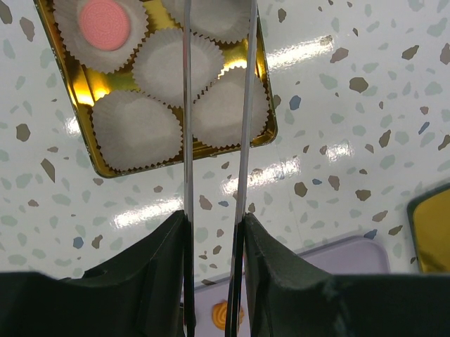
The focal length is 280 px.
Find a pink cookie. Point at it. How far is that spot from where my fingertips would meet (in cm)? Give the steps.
Where the fingertips would meet: at (214, 215), depth ≈ 14.8 cm
Pink cookie: at (104, 21), depth ≈ 24.7 cm
Forward = object depth − fingertip depth = 24.7 − 14.8 = 9.9 cm
Right of the fingertips ≈ -10.6 cm
Down from the fingertips ≈ -16.0 cm
Straight-line distance = √(forward² + right² + down²) = √(9.9² + (-10.6)² + (-16.0)²) = 21.6 cm
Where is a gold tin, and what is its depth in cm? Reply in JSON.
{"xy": [264, 133], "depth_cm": 26.4}
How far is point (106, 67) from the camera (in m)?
0.248
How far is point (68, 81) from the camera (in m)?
0.227
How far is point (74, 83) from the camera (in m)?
0.231
